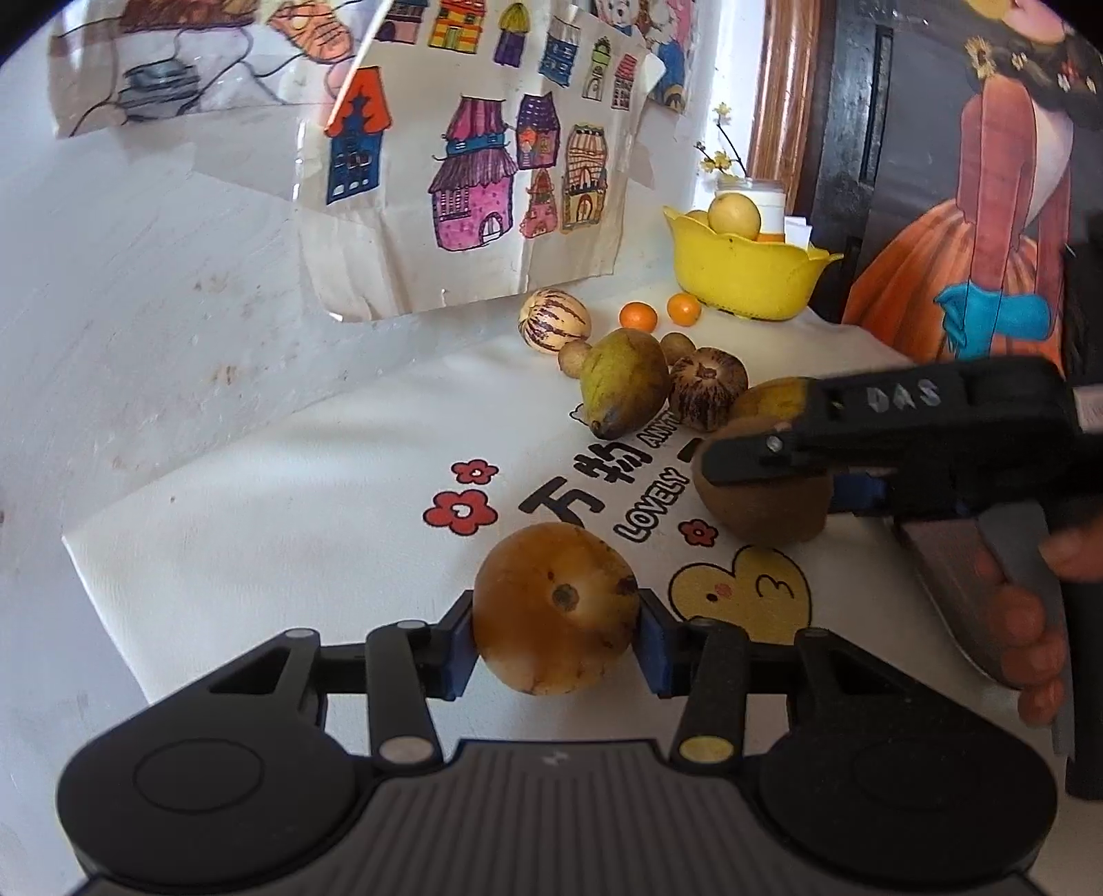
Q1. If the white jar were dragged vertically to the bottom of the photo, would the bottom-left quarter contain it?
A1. no

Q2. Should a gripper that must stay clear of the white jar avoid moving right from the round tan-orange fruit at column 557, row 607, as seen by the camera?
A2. yes

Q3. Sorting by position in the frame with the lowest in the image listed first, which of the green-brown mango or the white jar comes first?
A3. the green-brown mango

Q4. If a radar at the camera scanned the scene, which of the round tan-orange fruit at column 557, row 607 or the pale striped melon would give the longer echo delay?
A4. the pale striped melon

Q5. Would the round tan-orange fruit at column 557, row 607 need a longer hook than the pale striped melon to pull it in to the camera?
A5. no

